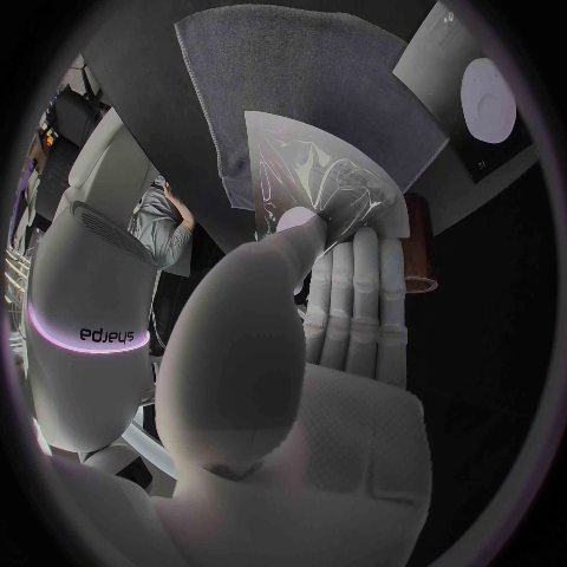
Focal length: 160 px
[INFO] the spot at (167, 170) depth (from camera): 25.6 cm.
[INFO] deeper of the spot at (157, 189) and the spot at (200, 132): The spot at (157, 189).
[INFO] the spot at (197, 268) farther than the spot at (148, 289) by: 121.9 cm.
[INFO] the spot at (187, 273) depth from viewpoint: 131.5 cm.
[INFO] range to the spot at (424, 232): 16.7 cm.
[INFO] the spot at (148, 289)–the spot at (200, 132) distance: 24.3 cm.
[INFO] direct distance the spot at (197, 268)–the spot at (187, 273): 15.4 cm.
